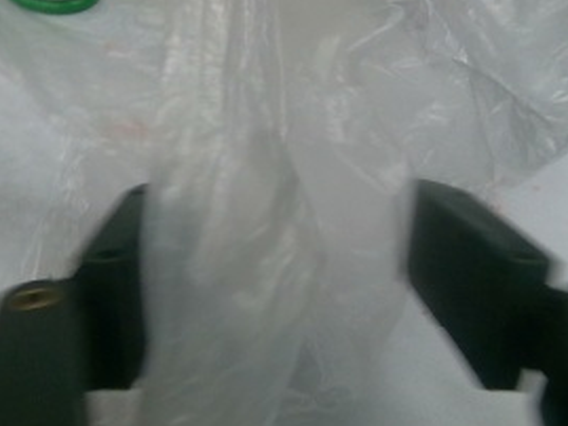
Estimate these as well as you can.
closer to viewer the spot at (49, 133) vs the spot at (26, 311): the spot at (26, 311)
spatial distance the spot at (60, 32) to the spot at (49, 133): 56mm
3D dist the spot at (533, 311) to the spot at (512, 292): 5mm
